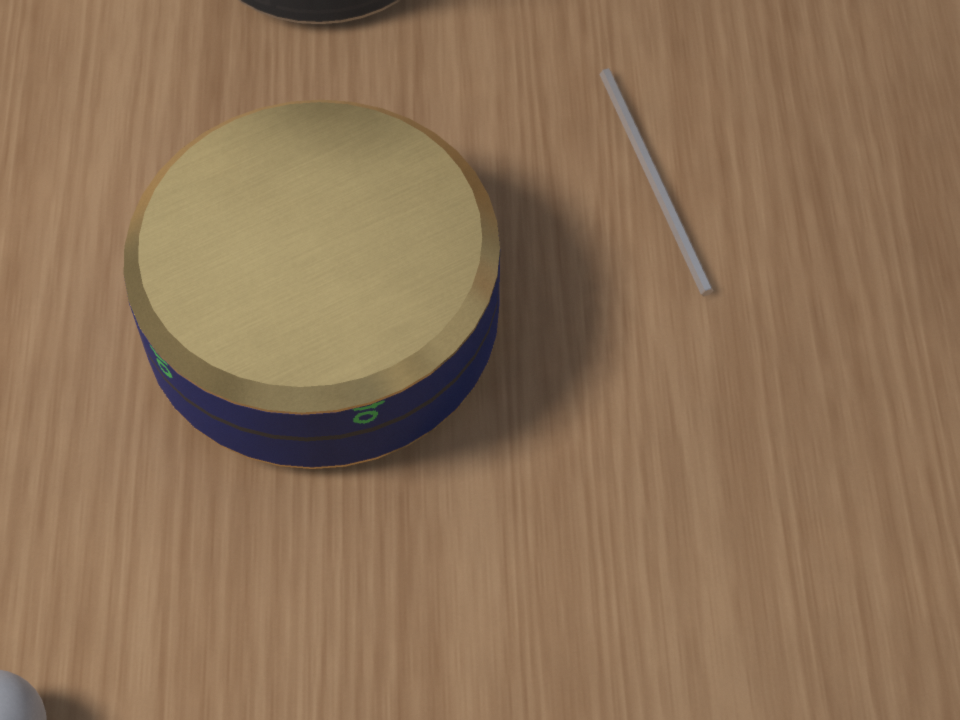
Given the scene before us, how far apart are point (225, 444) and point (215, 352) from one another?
0.097 feet

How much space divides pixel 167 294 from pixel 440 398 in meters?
0.07

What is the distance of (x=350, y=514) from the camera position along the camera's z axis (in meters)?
0.38

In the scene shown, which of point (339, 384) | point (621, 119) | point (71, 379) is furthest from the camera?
point (621, 119)

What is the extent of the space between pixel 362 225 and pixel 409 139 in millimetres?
26

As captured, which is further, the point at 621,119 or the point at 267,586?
the point at 621,119

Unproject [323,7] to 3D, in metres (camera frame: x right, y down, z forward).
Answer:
(-0.041, -0.093, 0.440)

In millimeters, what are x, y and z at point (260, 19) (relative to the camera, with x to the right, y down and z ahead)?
(-59, -92, 452)

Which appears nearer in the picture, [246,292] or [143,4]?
[246,292]

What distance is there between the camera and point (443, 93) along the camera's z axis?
439 millimetres

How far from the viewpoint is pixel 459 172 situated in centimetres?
38.3

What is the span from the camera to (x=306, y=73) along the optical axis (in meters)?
0.44

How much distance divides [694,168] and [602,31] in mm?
51

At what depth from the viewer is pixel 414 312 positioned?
36.4 cm

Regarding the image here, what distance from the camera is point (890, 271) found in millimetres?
411

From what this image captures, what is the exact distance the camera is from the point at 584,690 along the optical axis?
357 mm

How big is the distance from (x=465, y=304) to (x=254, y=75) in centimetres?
11.4

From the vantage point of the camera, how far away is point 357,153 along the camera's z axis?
1.265ft

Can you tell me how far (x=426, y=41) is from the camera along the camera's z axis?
448 millimetres

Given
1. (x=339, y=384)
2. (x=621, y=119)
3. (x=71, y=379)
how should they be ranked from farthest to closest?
(x=621, y=119)
(x=71, y=379)
(x=339, y=384)

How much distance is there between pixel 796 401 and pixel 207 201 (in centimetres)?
14.5

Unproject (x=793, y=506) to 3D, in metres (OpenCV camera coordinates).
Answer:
(0.071, 0.033, 0.379)

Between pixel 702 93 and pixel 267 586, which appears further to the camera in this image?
pixel 702 93
